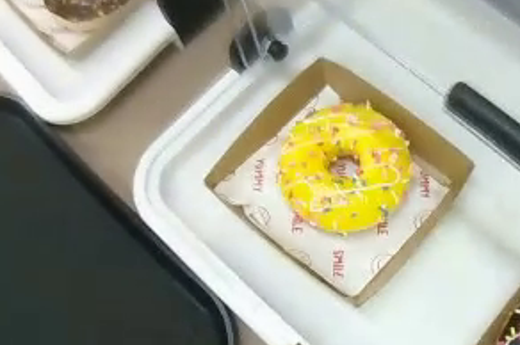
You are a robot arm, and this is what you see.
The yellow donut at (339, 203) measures 8.9 centimetres across.
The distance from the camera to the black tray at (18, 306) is 44.6 centimetres.
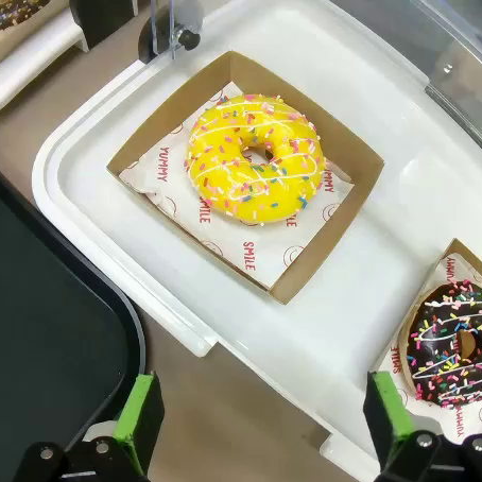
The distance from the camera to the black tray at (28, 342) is 23.1 centimetres.
